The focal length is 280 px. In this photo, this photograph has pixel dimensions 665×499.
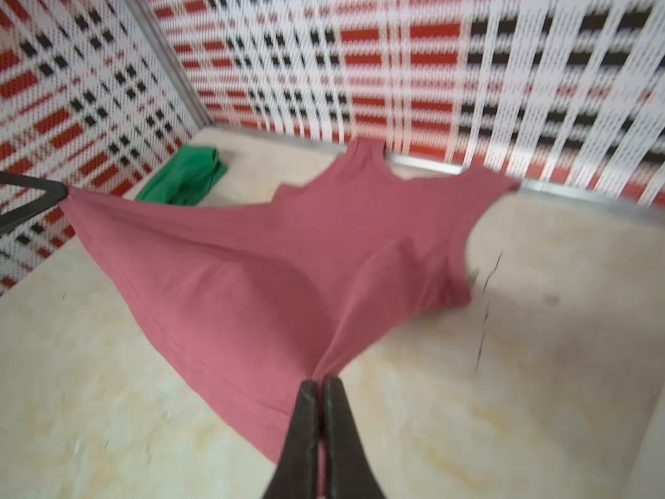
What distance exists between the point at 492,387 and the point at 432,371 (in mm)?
54

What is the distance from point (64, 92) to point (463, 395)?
85.3 cm

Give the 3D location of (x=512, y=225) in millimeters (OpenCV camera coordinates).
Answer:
(232, -30, 374)

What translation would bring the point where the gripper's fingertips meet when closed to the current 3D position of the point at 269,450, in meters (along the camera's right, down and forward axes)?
(-0.025, 0.040, 0.036)

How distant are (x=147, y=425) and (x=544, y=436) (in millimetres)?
404

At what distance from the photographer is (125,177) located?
27.03 inches

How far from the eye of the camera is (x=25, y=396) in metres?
0.375

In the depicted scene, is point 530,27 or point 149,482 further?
point 530,27

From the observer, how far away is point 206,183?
562mm

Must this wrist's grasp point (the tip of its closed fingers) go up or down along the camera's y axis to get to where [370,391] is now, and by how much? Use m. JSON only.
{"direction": "down", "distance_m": 0.088}

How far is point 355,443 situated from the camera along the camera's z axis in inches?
2.70

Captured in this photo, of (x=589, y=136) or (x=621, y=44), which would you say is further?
(x=589, y=136)

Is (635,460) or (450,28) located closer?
(635,460)

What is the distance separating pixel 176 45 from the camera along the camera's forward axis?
0.649 metres

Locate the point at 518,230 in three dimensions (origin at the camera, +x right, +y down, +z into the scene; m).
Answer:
(0.236, -0.023, 0.367)

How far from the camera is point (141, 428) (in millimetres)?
319

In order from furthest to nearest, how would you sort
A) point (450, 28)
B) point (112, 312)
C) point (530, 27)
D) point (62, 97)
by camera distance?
point (62, 97), point (112, 312), point (450, 28), point (530, 27)

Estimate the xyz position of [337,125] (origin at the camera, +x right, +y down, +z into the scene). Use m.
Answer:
(0.010, -0.246, 0.588)

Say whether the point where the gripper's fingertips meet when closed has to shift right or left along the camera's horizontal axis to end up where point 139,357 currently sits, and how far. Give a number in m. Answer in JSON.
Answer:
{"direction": "left", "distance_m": 0.261}

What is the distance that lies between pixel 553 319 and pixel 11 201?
0.921m

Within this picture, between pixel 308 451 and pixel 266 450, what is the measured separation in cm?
8.5

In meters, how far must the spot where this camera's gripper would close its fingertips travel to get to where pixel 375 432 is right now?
0.217

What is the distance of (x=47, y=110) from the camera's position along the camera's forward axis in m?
0.535

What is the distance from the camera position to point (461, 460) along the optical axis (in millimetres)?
250

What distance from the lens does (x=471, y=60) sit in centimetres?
38.0

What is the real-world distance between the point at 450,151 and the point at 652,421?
1.269ft

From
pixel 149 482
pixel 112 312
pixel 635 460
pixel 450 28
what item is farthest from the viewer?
pixel 112 312
